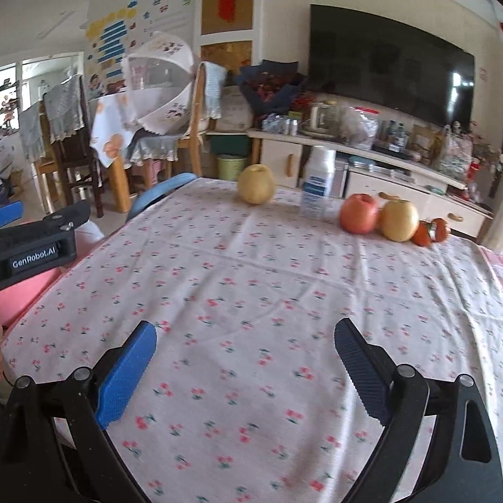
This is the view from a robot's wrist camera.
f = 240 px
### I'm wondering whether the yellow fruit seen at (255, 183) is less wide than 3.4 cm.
No

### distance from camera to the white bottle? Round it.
Estimated at 38 cm.

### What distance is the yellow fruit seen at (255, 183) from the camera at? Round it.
The depth is 44 cm.

